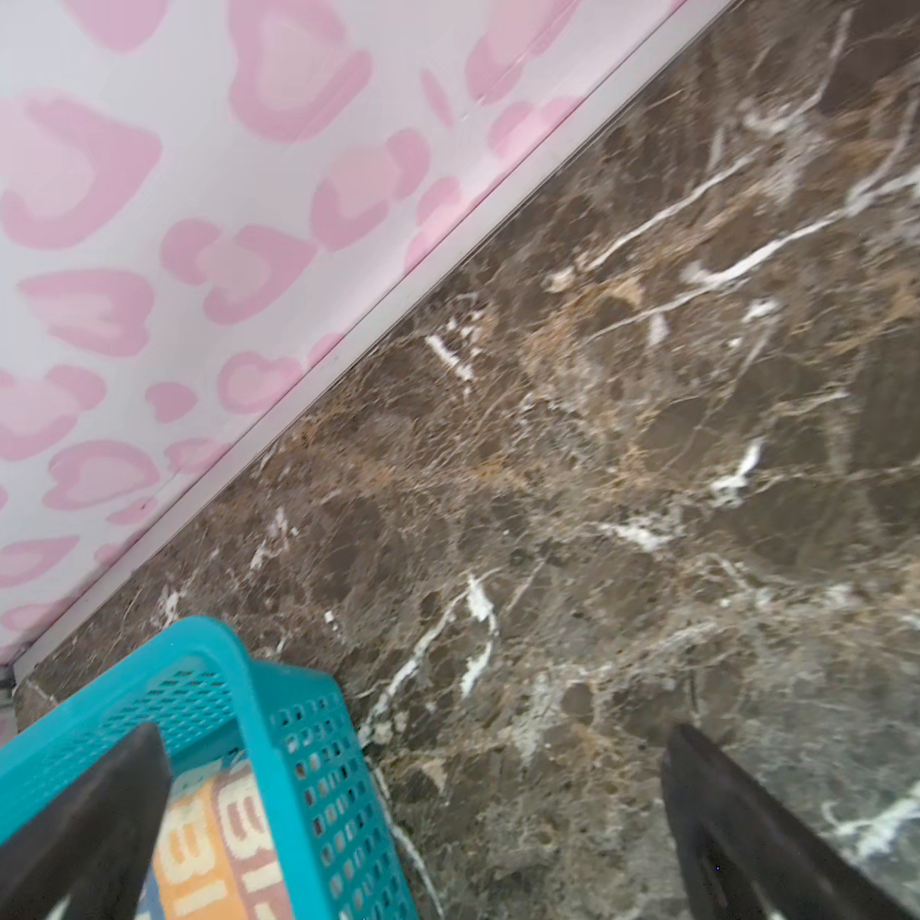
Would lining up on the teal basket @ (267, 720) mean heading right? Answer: No
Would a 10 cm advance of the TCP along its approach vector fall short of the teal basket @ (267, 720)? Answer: No
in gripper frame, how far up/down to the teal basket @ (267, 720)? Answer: Down by 8.7 cm
